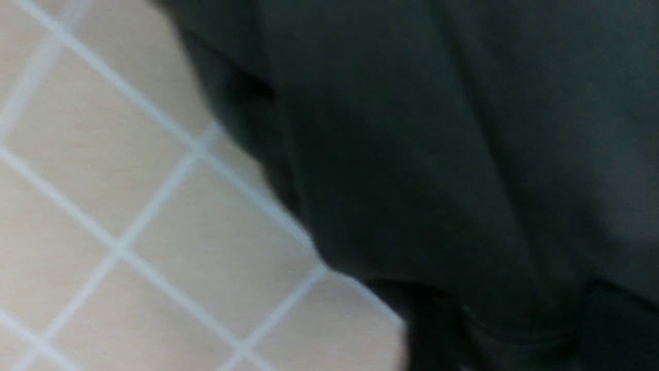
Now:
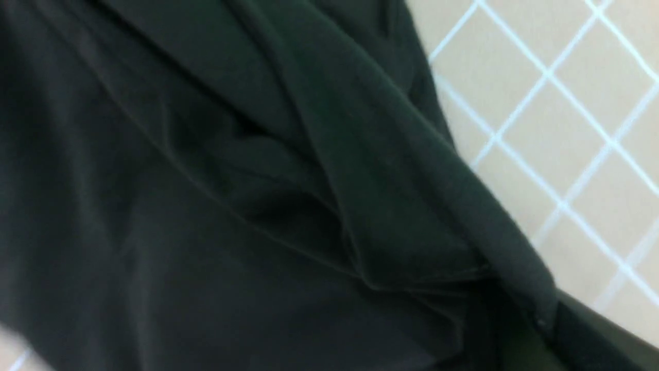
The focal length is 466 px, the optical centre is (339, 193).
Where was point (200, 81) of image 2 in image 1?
out of view
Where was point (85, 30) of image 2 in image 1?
out of view
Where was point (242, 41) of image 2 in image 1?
out of view
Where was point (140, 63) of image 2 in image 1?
out of view
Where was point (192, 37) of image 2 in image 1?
out of view
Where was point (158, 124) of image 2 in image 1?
out of view
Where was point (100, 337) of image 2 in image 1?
out of view
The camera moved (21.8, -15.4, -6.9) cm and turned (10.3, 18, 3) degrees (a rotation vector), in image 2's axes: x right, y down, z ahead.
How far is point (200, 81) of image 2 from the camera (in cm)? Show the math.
Same point in image 1: out of view, so can't triangulate
Depth by eye ≈ 19.4 cm
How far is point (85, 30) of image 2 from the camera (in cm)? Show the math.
Same point in image 1: out of view, so can't triangulate
Depth by eye ≈ 18.9 cm
